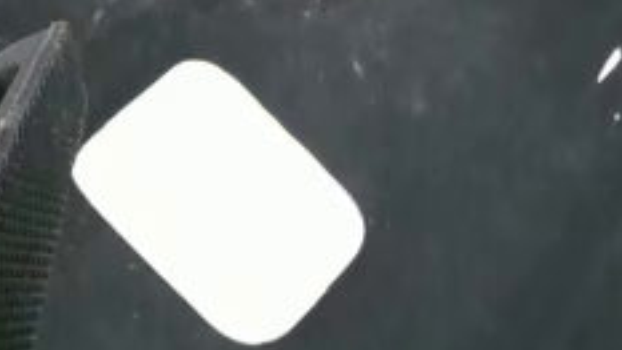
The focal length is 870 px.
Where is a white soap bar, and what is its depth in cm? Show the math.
Location: (201, 180)
Opposite edges: (128, 108), (319, 299)
Size in pixels = sqrt((319 - 128)^2 + (299 - 108)^2) = 270 px
True size: about 8.8 cm
Distance = focal length * true size / size in pixels = 870 * 8.8 / 270 = 28.4 cm
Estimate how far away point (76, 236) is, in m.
0.271
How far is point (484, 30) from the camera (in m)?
0.358
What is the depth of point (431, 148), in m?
0.327
